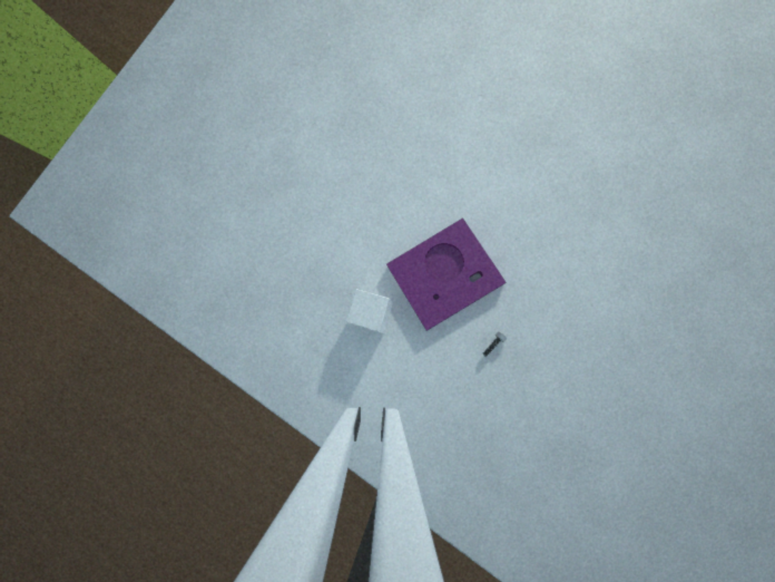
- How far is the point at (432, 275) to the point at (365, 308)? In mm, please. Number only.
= 79
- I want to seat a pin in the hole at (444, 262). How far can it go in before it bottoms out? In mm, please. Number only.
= 5
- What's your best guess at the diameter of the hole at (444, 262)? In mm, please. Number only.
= 40
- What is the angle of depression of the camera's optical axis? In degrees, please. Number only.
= 78
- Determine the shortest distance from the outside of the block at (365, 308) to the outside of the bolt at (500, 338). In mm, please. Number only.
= 101
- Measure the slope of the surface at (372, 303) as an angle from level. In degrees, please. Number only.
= 0
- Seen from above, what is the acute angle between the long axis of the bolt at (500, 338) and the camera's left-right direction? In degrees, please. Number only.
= 46
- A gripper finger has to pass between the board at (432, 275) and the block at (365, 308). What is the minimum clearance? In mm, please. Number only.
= 15
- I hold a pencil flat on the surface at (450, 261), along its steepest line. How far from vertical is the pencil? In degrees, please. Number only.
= 90
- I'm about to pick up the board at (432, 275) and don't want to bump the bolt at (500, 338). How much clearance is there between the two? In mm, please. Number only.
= 37
